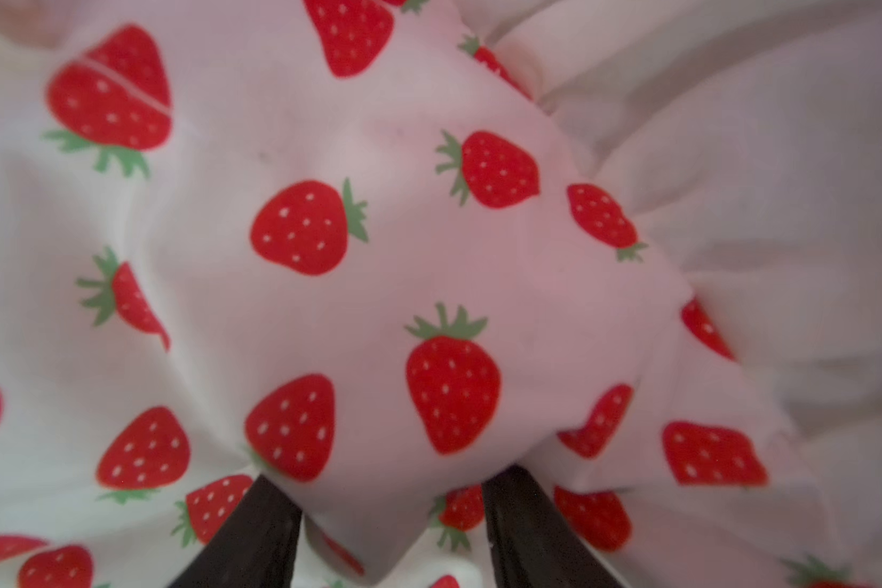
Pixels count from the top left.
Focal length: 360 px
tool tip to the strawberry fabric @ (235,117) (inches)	3
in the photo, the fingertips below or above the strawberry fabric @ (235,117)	below
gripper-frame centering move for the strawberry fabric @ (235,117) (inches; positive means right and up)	-1, 3
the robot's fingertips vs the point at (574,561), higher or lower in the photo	higher
